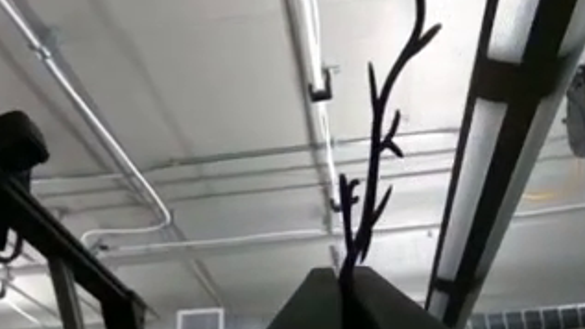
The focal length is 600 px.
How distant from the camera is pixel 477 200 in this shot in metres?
1.654

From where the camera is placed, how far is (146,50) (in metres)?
2.301

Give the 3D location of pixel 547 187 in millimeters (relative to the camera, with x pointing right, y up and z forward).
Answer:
(1349, -125, 3185)

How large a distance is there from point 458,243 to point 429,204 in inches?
56.13

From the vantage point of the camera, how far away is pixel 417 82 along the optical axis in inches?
99.72

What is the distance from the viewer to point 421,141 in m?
2.852

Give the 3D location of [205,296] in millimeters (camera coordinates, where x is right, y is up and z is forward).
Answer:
(-625, -947, 4225)

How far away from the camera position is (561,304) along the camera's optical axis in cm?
418.1

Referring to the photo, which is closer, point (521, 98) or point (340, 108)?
point (521, 98)

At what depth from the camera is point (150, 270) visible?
12.734ft

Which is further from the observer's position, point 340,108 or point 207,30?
point 340,108

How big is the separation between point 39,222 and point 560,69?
3.316 ft

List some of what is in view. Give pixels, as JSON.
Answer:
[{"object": "bare dark stem", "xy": [384, 93]}]

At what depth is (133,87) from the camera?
97.39 inches

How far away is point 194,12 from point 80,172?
124.9cm

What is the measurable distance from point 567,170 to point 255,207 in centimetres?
164.6

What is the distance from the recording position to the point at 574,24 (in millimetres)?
1088

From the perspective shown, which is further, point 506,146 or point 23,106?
point 23,106
